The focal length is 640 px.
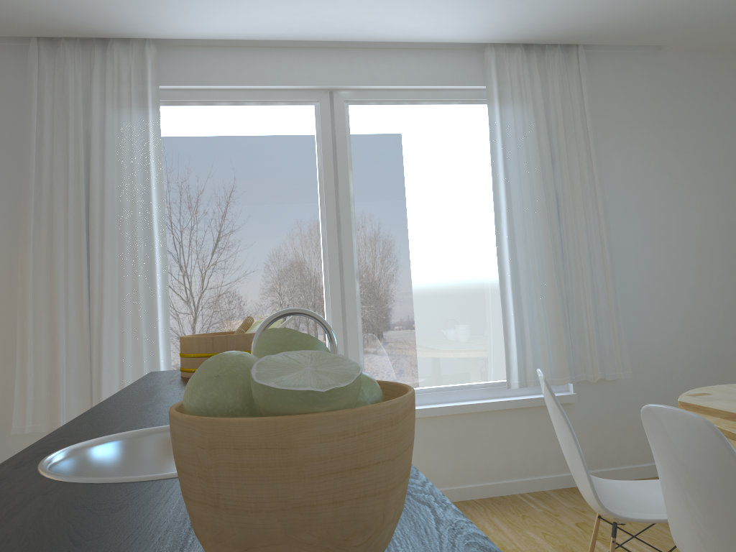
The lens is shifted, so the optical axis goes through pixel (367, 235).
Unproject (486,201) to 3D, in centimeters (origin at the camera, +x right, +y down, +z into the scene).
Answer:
(75, -22, 400)

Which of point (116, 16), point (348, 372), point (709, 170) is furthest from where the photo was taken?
point (709, 170)

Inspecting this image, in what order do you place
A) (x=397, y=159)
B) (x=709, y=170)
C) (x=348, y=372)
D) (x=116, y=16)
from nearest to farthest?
(x=348, y=372) < (x=116, y=16) < (x=397, y=159) < (x=709, y=170)

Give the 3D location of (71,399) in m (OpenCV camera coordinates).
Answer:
(-1.52, 0.84, 3.27)

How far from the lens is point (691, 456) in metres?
1.33

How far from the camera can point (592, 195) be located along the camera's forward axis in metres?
3.96

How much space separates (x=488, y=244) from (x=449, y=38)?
1.27 meters

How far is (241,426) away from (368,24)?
3371 millimetres

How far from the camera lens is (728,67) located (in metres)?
4.31

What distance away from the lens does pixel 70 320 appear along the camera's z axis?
3322 millimetres

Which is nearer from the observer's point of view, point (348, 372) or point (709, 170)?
point (348, 372)

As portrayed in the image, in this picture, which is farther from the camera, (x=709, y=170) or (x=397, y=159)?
(x=709, y=170)

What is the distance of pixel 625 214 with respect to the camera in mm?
4053

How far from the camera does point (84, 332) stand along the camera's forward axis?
3.32 metres

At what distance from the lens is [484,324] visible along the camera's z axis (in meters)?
3.90

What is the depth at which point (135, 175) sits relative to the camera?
11.4 feet

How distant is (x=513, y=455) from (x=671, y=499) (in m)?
2.37

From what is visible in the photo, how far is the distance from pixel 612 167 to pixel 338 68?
185cm

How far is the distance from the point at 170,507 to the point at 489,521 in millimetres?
2956

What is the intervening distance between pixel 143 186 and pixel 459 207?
1869mm

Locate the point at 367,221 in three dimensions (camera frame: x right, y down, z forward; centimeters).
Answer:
(0, -9, 384)

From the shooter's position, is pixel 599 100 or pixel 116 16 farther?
pixel 599 100

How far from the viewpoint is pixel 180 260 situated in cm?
363
